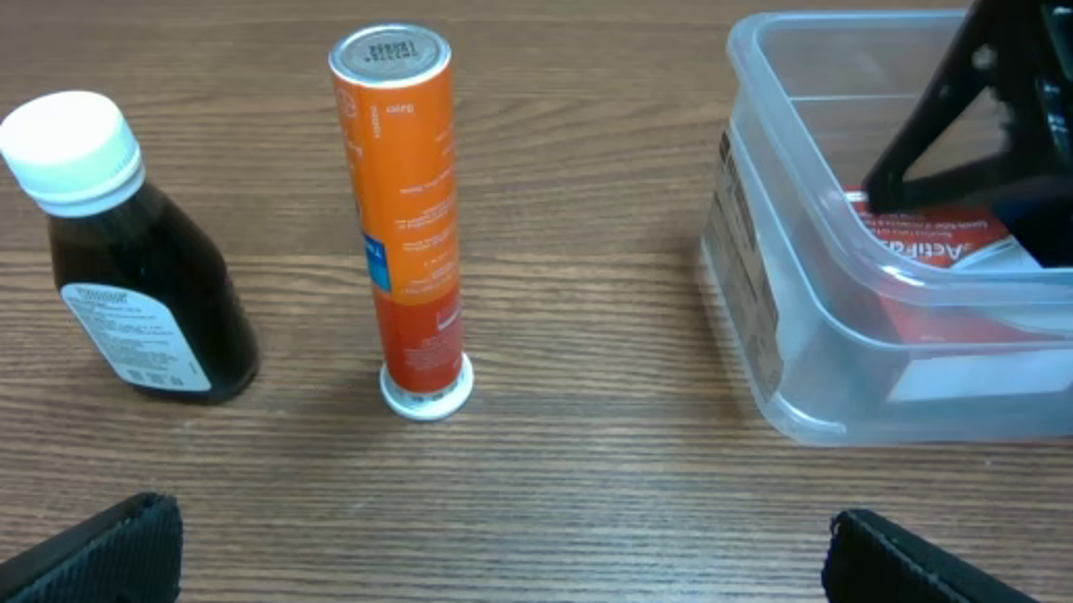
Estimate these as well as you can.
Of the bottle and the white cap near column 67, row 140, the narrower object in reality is the white cap.
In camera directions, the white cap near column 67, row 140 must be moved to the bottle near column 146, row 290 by 0.004 m right, 0.037 m down and 0.031 m forward.
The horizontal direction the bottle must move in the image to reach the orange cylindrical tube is right.
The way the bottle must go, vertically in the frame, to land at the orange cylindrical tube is up.
